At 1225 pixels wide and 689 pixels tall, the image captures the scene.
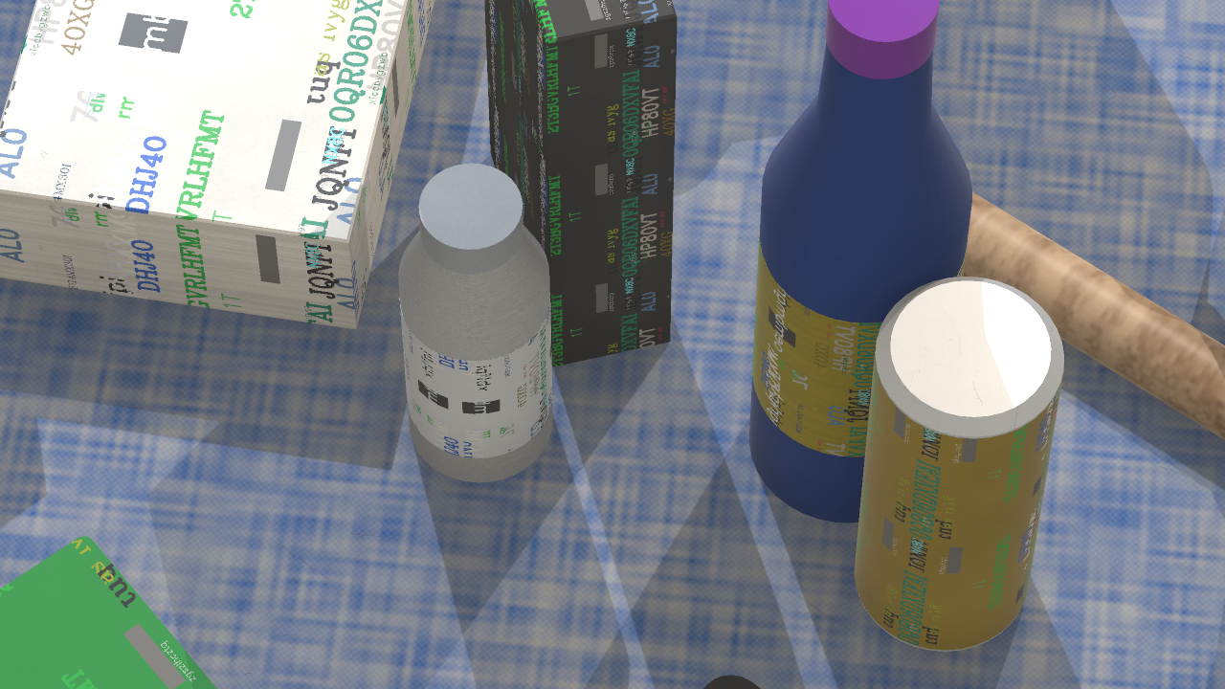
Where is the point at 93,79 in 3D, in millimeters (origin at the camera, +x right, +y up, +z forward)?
(-162, 83, 1408)

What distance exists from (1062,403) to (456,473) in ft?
0.63

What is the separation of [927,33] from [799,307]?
0.12 m

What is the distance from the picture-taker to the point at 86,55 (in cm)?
141.3

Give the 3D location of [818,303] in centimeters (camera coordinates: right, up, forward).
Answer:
(5.9, 1.2, 128.2)

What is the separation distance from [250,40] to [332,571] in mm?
173

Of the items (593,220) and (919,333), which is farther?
(593,220)

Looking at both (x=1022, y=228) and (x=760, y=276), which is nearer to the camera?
(x=760, y=276)

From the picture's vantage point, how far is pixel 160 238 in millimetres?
1393

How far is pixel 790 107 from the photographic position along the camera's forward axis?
146.5 cm

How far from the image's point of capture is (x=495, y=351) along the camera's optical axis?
1327mm

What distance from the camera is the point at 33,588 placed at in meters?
1.37

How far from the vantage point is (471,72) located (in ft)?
4.83

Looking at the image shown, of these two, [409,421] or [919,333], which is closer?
[919,333]

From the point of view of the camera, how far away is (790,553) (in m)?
1.38

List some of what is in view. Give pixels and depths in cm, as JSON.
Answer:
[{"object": "can", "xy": [956, 461], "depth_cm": 125.9}, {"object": "box", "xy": [590, 159], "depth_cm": 131.9}]

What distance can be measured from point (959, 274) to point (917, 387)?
2.24 inches

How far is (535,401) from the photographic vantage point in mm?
1365
